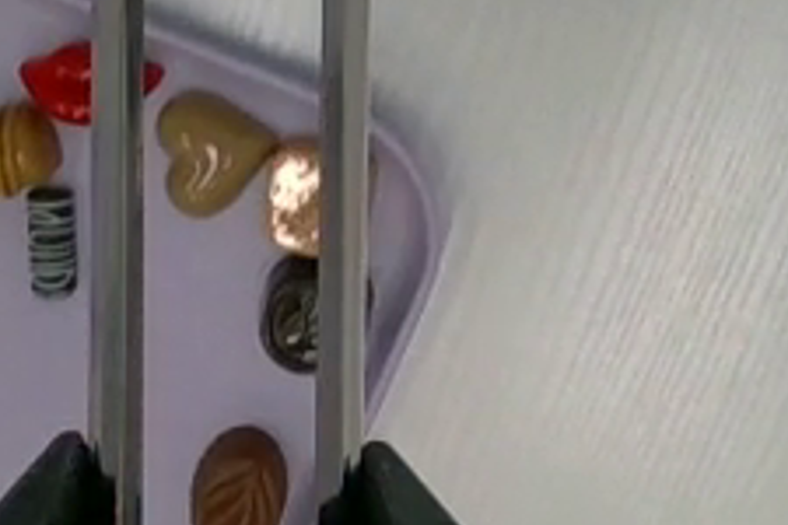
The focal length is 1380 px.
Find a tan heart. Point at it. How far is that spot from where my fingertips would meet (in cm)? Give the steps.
Where the fingertips would meet: pixel (224, 465), depth ≈ 14.9 cm
Tan heart: pixel (218, 145), depth ≈ 31.5 cm
Forward = object depth - fingertip depth = 31.5 - 14.9 = 16.6 cm
Right of the fingertips ≈ -0.4 cm
Down from the fingertips ≈ -5.3 cm
Distance = sqrt(forward^2 + right^2 + down^2) = sqrt(16.6^2 + (-0.4)^2 + (-5.3)^2) = 17.4 cm
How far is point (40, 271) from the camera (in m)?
0.333
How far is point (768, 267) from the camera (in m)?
0.322
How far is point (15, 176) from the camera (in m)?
0.320
